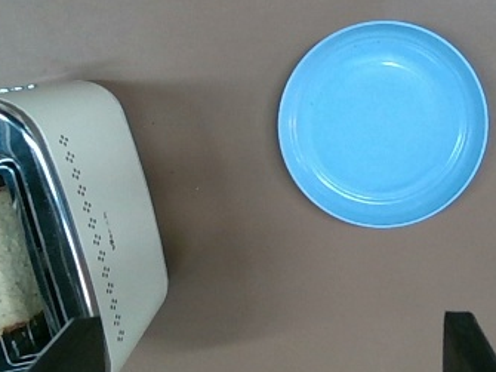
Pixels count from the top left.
Coming at the toaster at <54, 144> from the side nearest the gripper: is that from the right or left in the image? Right
Sideways bump of the toaster at <54, 144> with the gripper: trailing edge is left or right, camera view? Right
